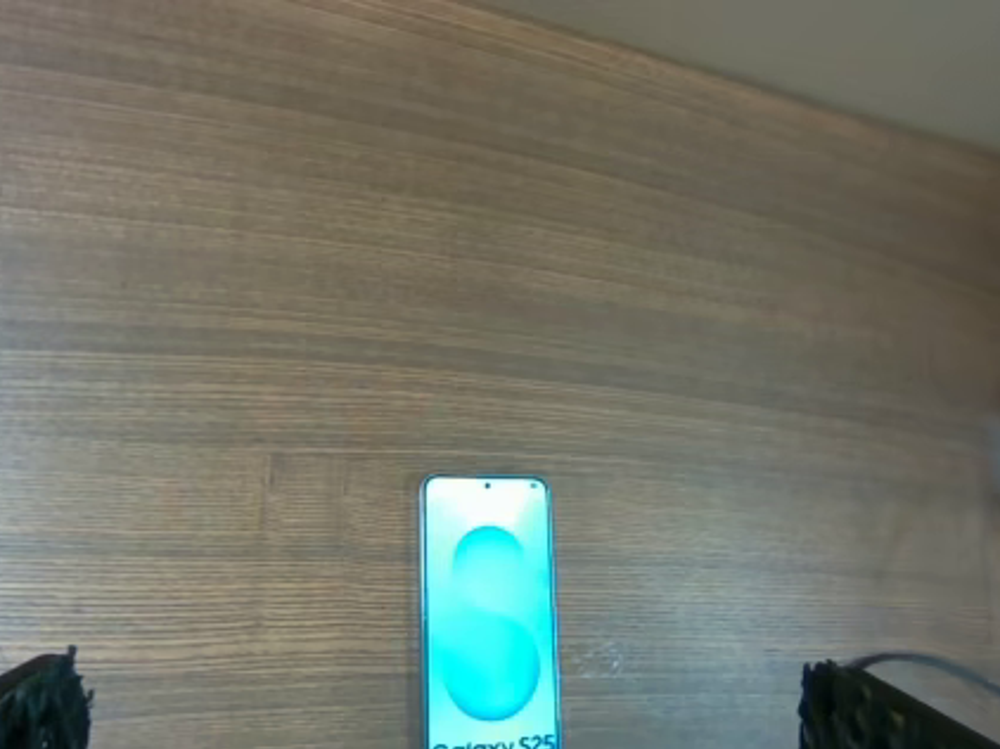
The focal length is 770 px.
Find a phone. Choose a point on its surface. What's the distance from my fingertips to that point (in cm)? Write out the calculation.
Where the fingertips would meet: at (451, 701), depth ≈ 9.5 cm
Phone: at (486, 513), depth ≈ 39.4 cm
Ahead = object depth − fingertip depth = 39.4 − 9.5 = 29.9 cm
Right of the fingertips ≈ 1.5 cm
Down from the fingertips ≈ 0.9 cm
Distance = √(ahead² + right² + down²) = √(29.9² + 1.5² + 0.9²) = 30.0 cm
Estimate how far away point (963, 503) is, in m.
0.525
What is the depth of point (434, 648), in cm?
37.3
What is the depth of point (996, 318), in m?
0.575
